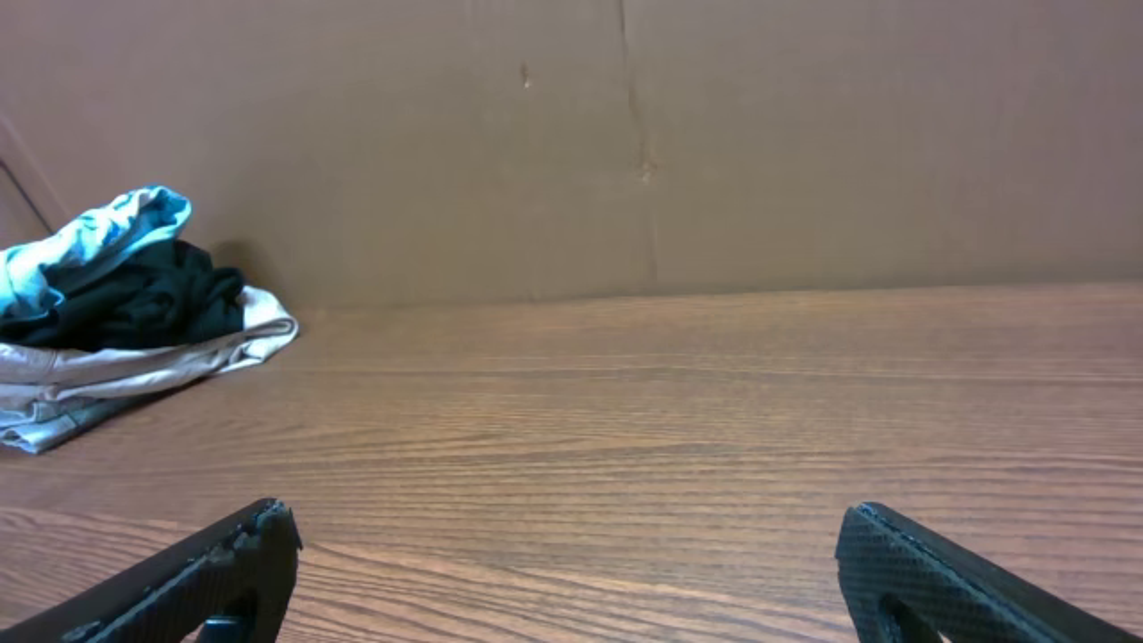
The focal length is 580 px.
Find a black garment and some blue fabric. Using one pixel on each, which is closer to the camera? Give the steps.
Black garment: pixel (161, 302), depth: about 57.0 cm
Blue fabric: pixel (49, 267), depth: about 51.8 cm
Depths: 51.8 < 57.0
Answer: blue fabric
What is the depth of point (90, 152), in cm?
73.9
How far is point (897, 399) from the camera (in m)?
0.41
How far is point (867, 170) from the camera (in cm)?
53.2
